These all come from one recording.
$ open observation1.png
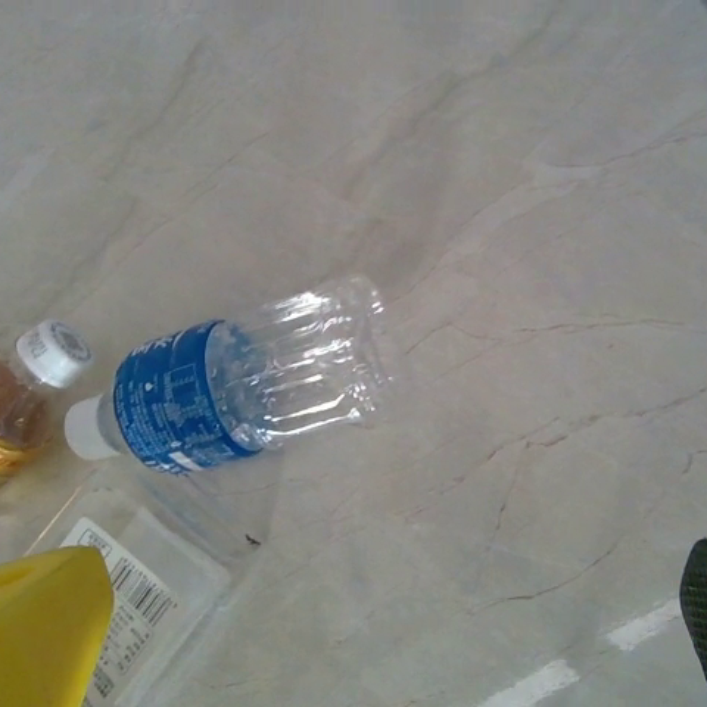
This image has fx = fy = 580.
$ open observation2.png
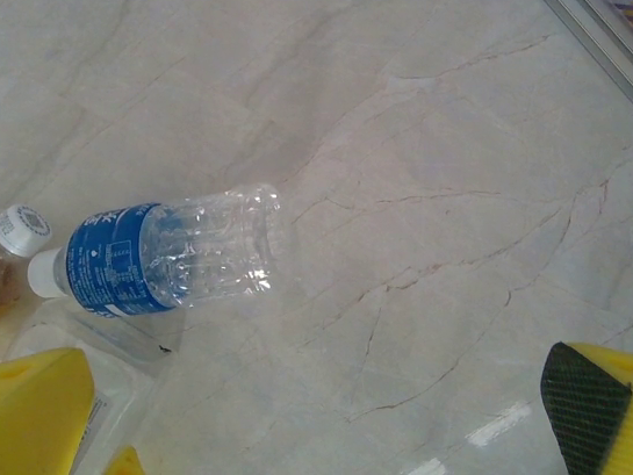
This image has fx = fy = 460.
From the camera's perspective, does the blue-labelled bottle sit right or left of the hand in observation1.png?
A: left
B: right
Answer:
A
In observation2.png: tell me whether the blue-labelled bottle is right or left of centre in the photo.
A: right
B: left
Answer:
B
